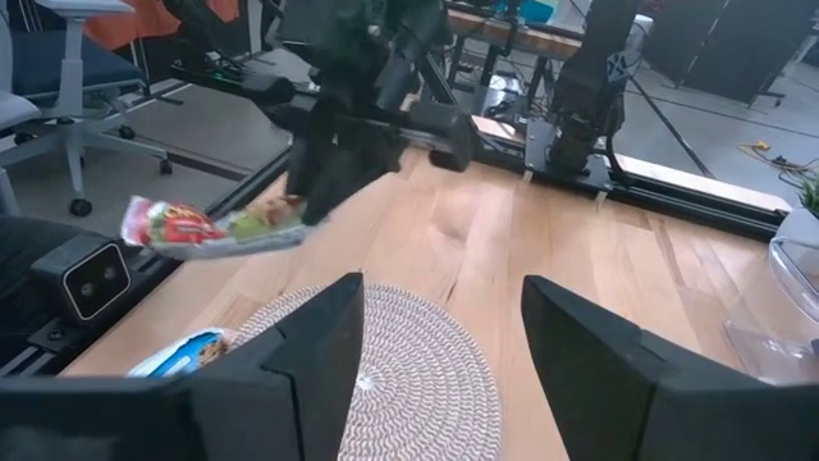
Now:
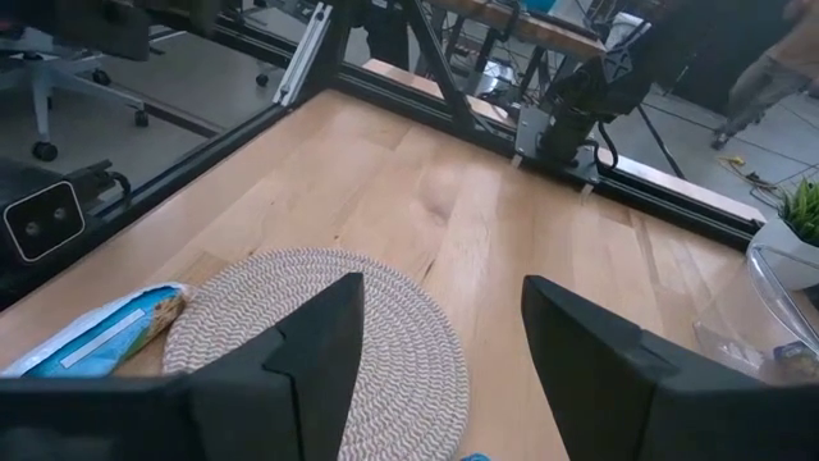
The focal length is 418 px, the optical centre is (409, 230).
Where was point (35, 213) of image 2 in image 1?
[88, 275]
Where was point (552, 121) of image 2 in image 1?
[558, 132]
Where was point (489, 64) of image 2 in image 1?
[494, 78]
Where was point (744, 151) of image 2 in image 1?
[767, 136]
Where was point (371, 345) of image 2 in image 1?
[402, 371]
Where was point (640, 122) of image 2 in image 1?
[654, 117]
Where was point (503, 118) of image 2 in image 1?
[511, 134]
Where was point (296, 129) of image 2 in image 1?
hidden
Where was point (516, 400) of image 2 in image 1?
[548, 415]
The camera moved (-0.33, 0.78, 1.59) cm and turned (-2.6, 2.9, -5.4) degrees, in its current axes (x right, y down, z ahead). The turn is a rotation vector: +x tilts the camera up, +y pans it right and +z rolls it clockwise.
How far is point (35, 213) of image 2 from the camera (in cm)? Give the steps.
In image 1: (88, 275)
Lens distortion: small
Without the rotation = (88, 275) rotated by (2.6, -2.9, 5.4) degrees = (52, 225)
Disparity in x = 52 − 35 = 17 px
Pixels from centre = 52 − 409 = -357 px
Depth = (focal length × move right − pixels from centre × move ahead) / disparity = (418 × (-0.33) − (-357) × 1.59) / 17 = (-137.94 − (-567.63)) / 17 = 429.69 / 17 = 25.3 cm
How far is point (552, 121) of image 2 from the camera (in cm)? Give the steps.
In image 1: (558, 132)
Lens distortion: small
Without the rotation = (558, 132) rotated by (2.6, -2.9, 5.4) degrees = (545, 127)
Disparity in x = 545 − 552 = -7 px, too small to triangulate
Estimated depth ≈ 58.8 cm
